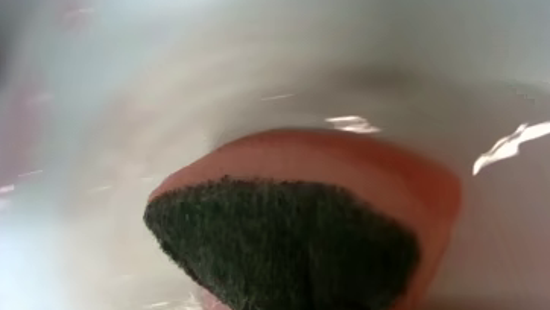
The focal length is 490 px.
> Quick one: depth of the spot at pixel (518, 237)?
9.1 cm
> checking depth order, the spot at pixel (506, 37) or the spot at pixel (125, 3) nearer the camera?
the spot at pixel (506, 37)
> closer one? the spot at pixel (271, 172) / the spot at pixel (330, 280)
the spot at pixel (330, 280)
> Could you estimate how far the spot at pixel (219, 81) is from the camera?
10.7 cm
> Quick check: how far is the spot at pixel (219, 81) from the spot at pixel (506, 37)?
5.7 cm
